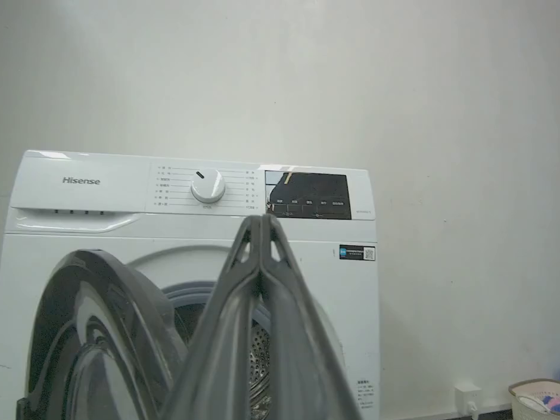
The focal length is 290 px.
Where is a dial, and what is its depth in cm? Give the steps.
Location: (208, 185)
Endpoints: (190, 186), (225, 186)
Size in the image = 225 - 190 = 35 px
Actual size ≈ 5.7 cm
Distance from the camera = focal length × actual size / size in the image = 290 × 5.7 / 35 = 47.2 cm
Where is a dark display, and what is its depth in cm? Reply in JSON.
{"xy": [308, 195], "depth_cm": 51.4}
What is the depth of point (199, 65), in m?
1.052
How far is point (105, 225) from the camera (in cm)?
45.9
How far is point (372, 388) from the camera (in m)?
0.482
